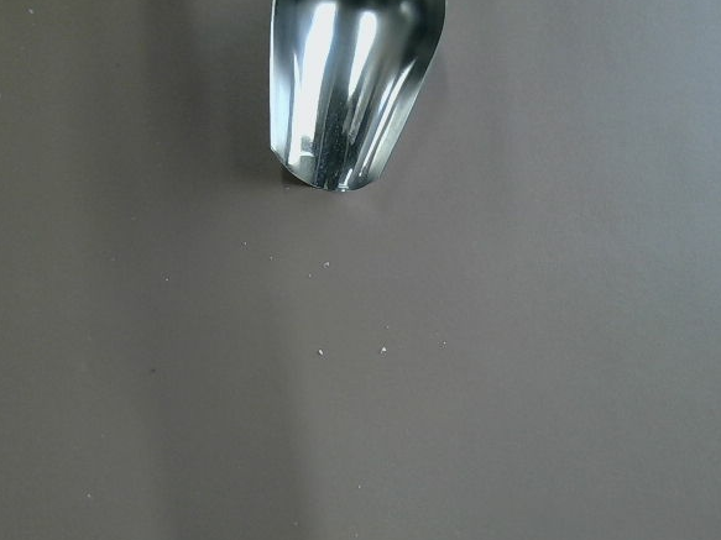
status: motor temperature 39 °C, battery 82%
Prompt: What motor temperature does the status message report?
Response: The motor temperature is reported as 39 °C.

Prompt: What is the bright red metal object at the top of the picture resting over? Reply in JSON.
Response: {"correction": "The metal object at the top is shiny silver, not bright red.", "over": "a plain grey-brown surface"}

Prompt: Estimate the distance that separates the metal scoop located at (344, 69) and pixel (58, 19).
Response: Roughly 18.7 cm.

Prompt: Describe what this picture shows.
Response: A shiny, curved metal piece that looks like a scoop comes in from the top over a plain grey-brown surface dotted with a few tiny pale crumbs.

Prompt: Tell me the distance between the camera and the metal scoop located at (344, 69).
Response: Roughly 33.6 cm.

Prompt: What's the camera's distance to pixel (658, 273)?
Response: Roughly 35.2 cm.

